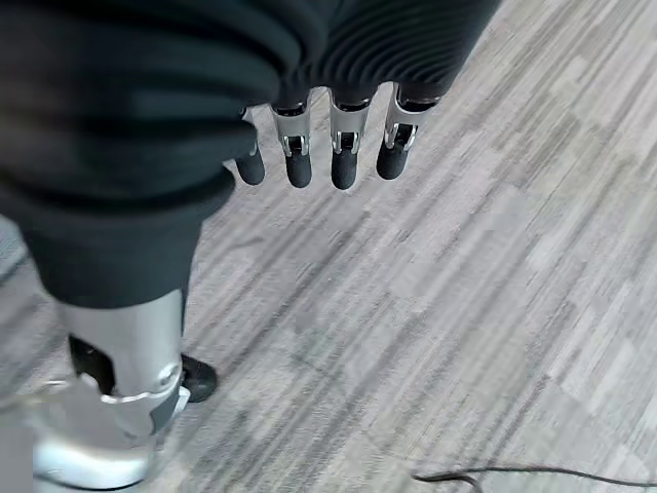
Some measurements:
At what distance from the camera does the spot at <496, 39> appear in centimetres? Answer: 63.4
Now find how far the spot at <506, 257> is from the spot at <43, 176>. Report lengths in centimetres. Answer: 61.8
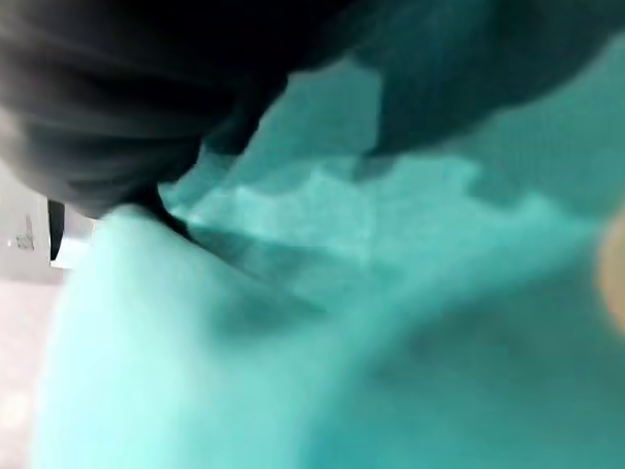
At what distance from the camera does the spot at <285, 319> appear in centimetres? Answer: 6.5
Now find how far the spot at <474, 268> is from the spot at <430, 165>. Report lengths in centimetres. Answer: 2.4
